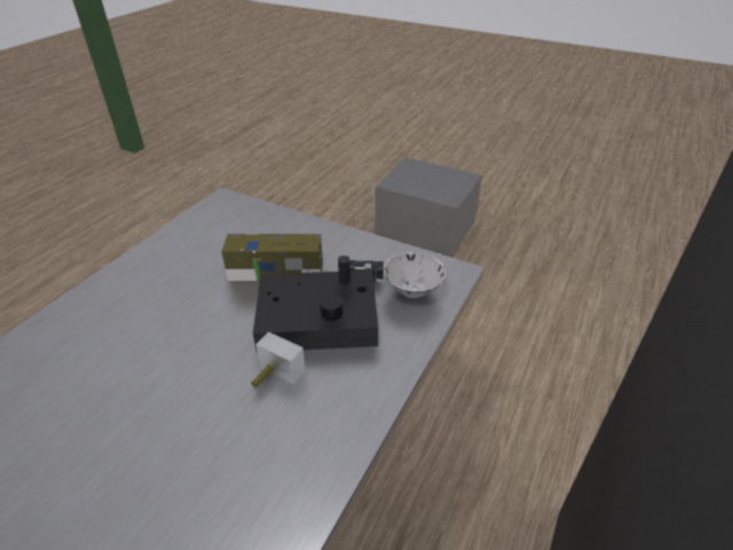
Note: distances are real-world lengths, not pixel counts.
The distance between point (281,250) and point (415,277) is 9.9 in.
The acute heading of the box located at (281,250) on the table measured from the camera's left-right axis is 0 deg.
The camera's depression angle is 40 deg.
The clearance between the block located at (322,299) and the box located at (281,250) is 1.1 in.
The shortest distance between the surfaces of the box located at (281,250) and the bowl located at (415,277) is 4.6 in.
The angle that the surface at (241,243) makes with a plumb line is 90 deg.
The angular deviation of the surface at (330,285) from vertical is 90 deg.
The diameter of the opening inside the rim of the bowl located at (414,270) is 4.2 in.
